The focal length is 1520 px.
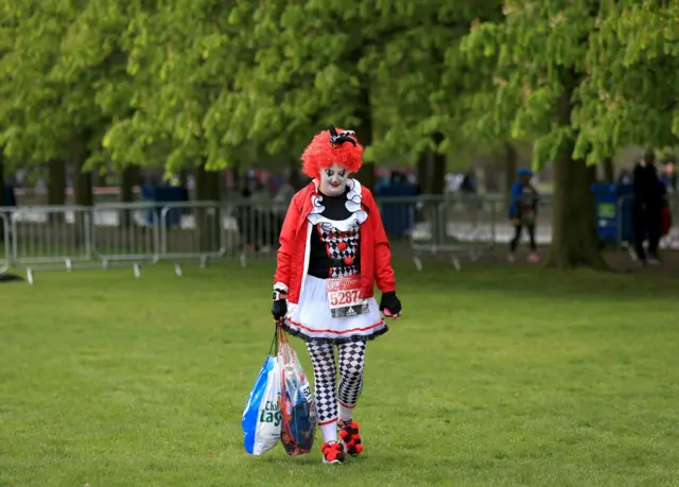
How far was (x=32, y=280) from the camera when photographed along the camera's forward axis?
2220 centimetres

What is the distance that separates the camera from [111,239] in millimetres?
23594

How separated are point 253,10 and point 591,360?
34.2 ft

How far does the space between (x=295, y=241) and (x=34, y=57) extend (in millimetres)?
20164

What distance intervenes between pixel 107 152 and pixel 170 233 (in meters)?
4.17

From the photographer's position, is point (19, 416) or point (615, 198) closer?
point (19, 416)

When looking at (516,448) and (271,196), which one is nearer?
(516,448)

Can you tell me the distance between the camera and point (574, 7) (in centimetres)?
1739

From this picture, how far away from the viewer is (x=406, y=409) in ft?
33.3

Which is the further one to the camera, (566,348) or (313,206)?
(566,348)

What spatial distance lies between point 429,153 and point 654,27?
2088 centimetres

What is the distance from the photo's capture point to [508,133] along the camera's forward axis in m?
19.0

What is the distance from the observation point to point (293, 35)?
20.6 m

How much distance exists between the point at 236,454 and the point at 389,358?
4534mm

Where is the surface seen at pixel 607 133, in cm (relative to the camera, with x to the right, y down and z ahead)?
(300, -124, 1702)

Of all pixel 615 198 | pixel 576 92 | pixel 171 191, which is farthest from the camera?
pixel 171 191

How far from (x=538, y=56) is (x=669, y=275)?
6263 millimetres

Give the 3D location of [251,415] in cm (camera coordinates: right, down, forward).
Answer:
(-47, 93, 818)

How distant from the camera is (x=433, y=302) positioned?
18188 mm

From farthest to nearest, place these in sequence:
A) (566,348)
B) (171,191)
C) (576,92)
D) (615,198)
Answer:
(171,191)
(615,198)
(576,92)
(566,348)

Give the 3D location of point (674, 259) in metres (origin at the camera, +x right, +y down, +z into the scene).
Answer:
(5.75, 0.27, 26.09)

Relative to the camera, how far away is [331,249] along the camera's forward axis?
8.32 m

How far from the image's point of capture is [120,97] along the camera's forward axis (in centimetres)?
2561
